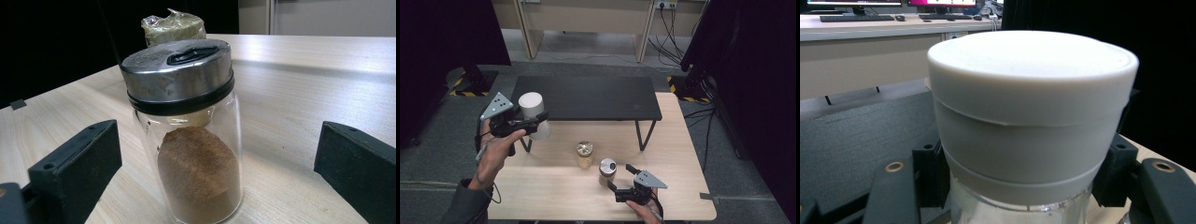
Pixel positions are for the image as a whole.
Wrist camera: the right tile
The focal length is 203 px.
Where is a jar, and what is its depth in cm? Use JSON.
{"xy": [1029, 112], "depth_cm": 4.5}
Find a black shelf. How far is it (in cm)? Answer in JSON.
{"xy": [860, 140], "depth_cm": 20.9}
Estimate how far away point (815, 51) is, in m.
1.180
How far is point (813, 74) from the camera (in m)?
1.225
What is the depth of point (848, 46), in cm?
125.7
